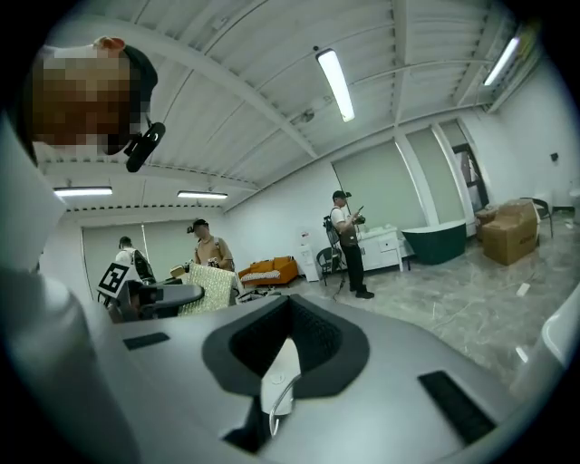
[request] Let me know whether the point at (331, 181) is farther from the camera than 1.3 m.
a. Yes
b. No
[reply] a. Yes
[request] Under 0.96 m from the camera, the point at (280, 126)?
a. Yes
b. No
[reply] b. No
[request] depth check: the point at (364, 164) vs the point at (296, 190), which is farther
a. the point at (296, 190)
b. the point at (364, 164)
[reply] a. the point at (296, 190)
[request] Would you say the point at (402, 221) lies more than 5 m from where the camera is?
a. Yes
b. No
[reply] b. No
